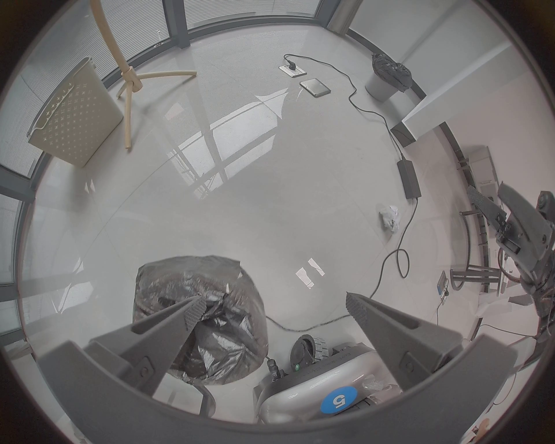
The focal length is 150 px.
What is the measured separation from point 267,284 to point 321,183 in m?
0.397

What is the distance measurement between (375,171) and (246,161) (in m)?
0.562

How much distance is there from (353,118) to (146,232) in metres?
1.002

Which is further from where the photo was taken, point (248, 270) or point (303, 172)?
point (303, 172)

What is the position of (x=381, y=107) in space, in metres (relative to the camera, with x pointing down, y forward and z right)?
(-0.730, 0.672, 0.659)

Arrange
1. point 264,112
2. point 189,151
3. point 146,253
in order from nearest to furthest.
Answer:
1. point 146,253
2. point 189,151
3. point 264,112

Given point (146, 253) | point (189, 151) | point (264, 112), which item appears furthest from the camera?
point (264, 112)

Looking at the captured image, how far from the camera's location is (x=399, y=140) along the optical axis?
0.652m

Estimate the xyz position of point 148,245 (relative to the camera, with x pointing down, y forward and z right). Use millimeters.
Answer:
(73, 393, -418)

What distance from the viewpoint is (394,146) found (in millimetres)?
643

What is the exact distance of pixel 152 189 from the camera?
411 mm

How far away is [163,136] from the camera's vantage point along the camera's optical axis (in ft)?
1.411

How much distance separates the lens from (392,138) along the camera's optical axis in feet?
2.123

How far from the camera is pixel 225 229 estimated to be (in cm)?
44.8

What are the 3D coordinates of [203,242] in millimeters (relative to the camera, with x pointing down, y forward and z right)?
(61, 431, -225)

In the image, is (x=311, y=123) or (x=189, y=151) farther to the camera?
(x=311, y=123)

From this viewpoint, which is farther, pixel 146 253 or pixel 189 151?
pixel 189 151

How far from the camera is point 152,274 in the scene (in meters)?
0.193

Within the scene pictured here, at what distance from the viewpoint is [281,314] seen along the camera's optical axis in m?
0.452

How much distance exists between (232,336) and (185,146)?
1.881 ft

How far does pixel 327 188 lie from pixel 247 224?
31.4cm

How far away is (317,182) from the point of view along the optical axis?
0.522m

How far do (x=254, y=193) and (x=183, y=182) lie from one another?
24.3 centimetres
